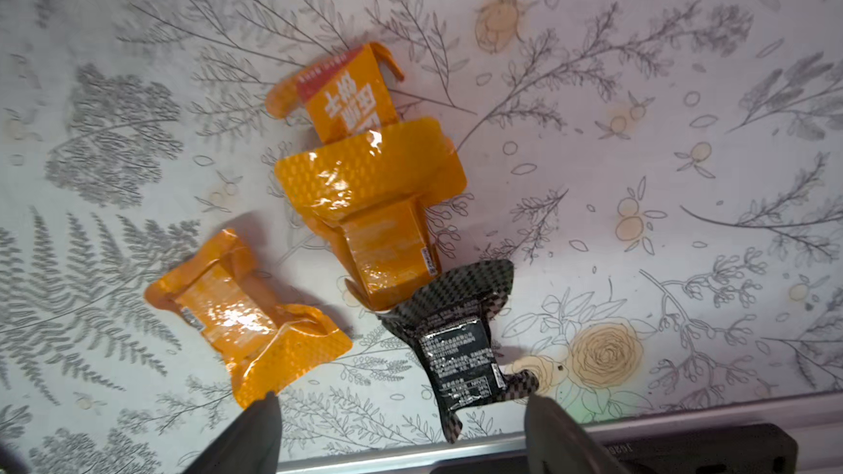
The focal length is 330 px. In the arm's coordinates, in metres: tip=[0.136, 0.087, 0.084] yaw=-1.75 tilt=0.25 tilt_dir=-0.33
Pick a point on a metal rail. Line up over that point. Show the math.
Metal rail: at (344, 473)
Where the gripper would land: (396, 319)
Offset right in the picture: about -0.030 m
Offset up in the picture: about -0.107 m
Picture right, in the arm's axes = (cos(yaw), sin(yaw)) = (cos(-1.75), sin(-1.75)) = (-0.178, -0.984)
Picture up, in the arm's axes = (-sin(yaw), cos(yaw)) = (0.984, -0.178)
Move = offset right * picture right + offset up * picture up = -0.030 * (-0.178, -0.984) + (-0.107) * (0.984, -0.178) = (-0.100, 0.049) m
Target = tip + move = (0.136, 0.087) + (-0.100, 0.049) = (0.036, 0.136) m
Length of the move = sqrt((-0.100)^2 + 0.049^2) = 0.111 m
Lined up already (within 0.02 m)? 0.111 >= 0.02, so no
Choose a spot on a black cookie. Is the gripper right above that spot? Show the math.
Black cookie: at (464, 353)
Where the gripper would land: (396, 319)
Offset right in the picture: about 0.035 m
Offset up in the picture: about -0.018 m
Picture right, in the arm's axes = (cos(yaw), sin(yaw)) = (cos(-1.75), sin(-1.75)) = (-0.178, -0.984)
Picture up, in the arm's axes = (-sin(yaw), cos(yaw)) = (0.984, -0.178)
Move = offset right * picture right + offset up * picture up = 0.035 * (-0.178, -0.984) + (-0.018) * (0.984, -0.178) = (-0.024, -0.031) m
Target = tip + move = (0.136, 0.087) + (-0.024, -0.031) = (0.112, 0.056) m
Length of the move = sqrt((-0.024)^2 + (-0.031)^2) = 0.039 m
Lined up (within 0.02 m)? 0.039 >= 0.02, so no
